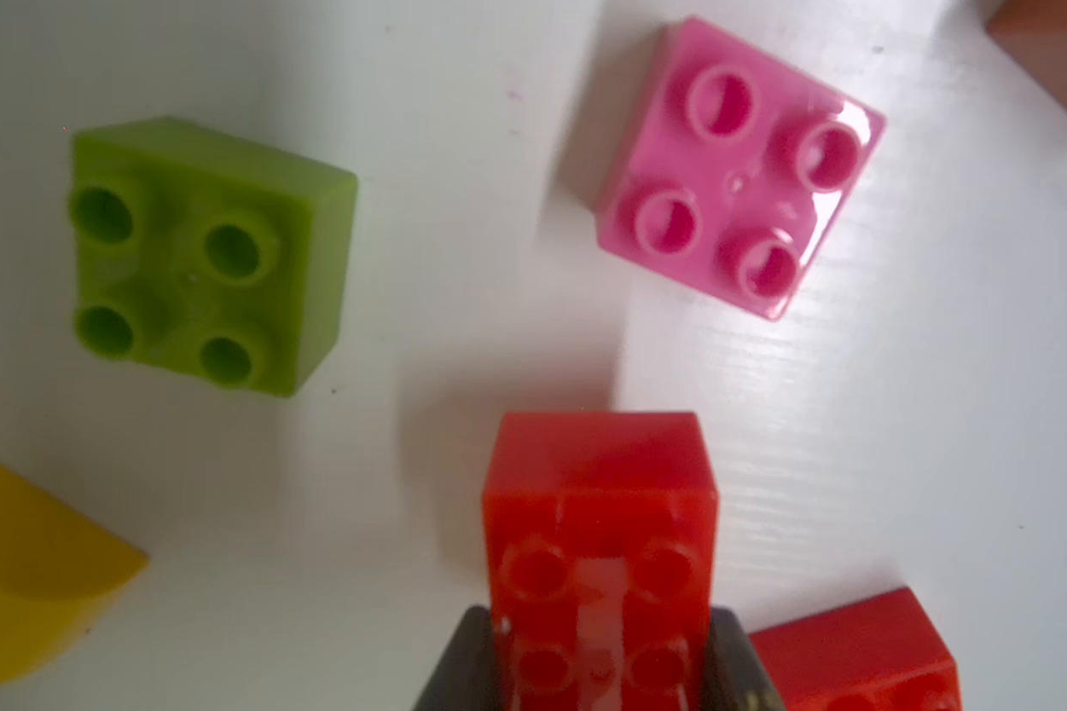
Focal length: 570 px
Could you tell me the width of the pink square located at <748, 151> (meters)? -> Somewhere near 0.033m.
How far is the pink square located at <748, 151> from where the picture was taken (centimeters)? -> Estimated at 8.3cm.
